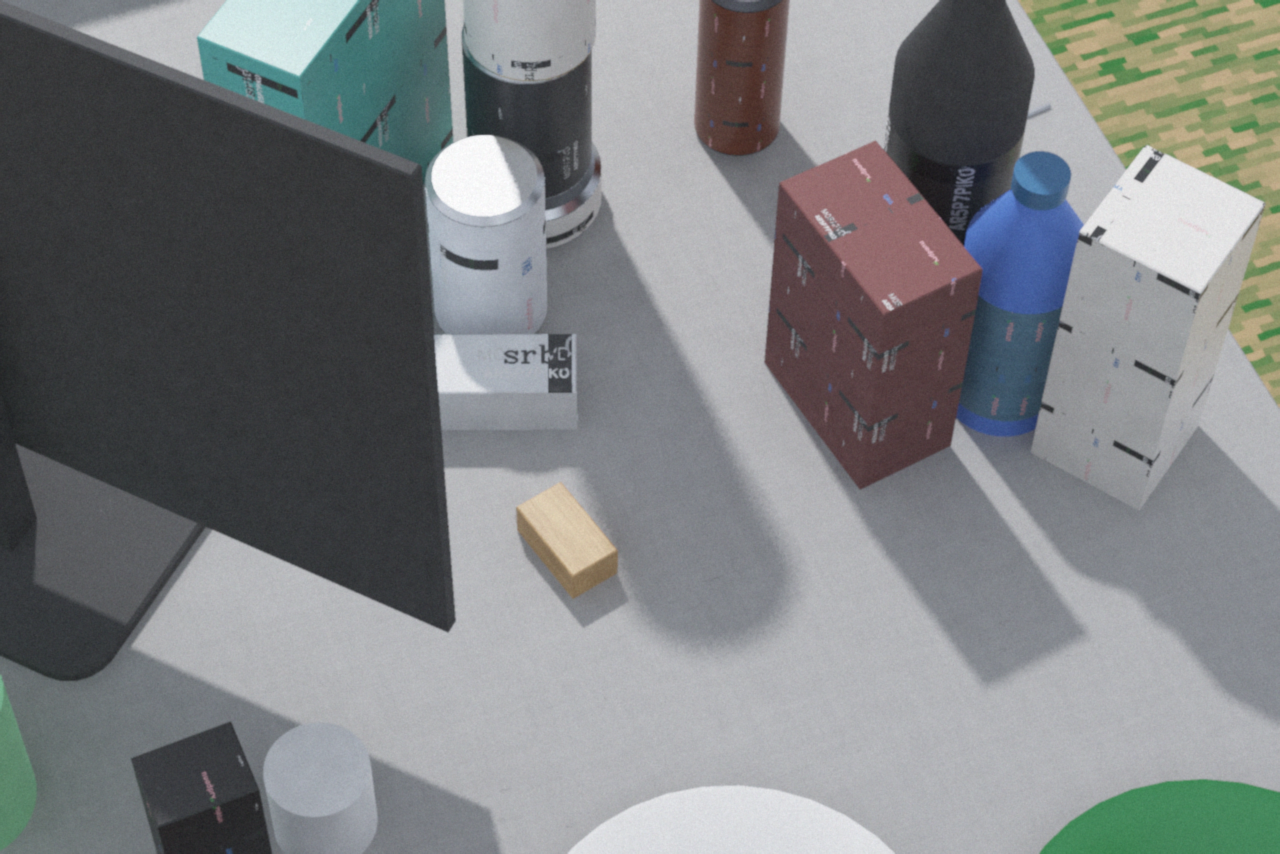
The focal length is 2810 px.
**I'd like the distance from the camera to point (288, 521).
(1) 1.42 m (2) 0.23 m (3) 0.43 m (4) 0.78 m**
1

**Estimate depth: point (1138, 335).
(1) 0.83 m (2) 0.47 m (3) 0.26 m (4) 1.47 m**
4

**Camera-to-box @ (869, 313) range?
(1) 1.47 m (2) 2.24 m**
1

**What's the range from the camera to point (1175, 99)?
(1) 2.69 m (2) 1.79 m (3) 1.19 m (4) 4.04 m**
1

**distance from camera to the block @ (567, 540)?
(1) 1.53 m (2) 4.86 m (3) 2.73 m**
1

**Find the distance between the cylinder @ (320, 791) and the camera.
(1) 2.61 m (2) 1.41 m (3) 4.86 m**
2

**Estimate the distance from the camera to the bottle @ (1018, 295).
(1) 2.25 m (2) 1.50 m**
2

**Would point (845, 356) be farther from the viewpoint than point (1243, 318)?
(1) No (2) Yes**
1

